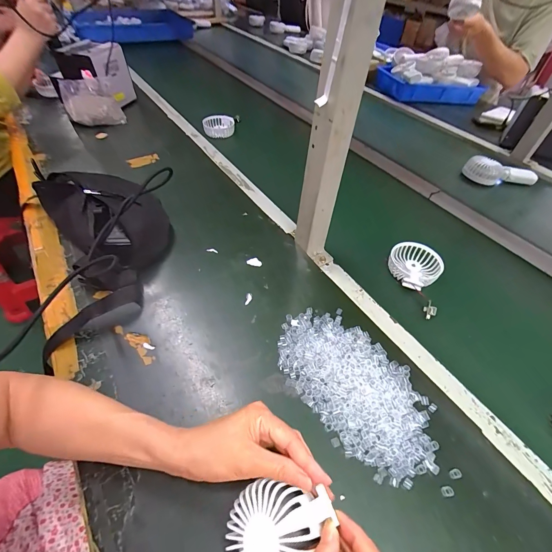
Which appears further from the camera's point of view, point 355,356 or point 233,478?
point 355,356

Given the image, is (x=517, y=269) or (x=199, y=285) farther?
(x=517, y=269)

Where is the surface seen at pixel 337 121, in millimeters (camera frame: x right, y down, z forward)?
(77, -194, 381)

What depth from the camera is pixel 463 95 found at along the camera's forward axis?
115.2 cm

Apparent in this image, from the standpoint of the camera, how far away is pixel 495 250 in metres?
0.698

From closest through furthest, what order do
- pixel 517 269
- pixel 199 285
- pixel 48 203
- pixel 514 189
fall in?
pixel 199 285 → pixel 48 203 → pixel 517 269 → pixel 514 189

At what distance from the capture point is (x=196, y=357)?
1.330 feet

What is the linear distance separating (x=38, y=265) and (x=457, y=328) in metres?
0.917

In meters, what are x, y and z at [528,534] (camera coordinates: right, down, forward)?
(0.248, 0.253, 0.298)

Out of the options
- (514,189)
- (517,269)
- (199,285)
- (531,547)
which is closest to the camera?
(531,547)

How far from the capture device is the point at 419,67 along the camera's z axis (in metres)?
1.111

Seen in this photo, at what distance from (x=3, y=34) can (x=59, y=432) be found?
6.180ft

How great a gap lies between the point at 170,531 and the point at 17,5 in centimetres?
124.5

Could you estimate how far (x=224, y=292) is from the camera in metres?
0.473

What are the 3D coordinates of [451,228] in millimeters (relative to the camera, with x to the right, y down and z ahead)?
(418, -113, 726)

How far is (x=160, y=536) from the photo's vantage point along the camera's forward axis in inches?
11.53

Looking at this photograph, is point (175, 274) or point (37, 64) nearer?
point (175, 274)

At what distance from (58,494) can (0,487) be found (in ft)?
0.280

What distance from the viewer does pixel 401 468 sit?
0.326 meters

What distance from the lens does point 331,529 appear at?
23.8 centimetres

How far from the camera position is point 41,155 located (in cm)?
71.5

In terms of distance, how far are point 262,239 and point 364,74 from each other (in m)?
0.292

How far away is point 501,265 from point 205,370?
27.61 inches
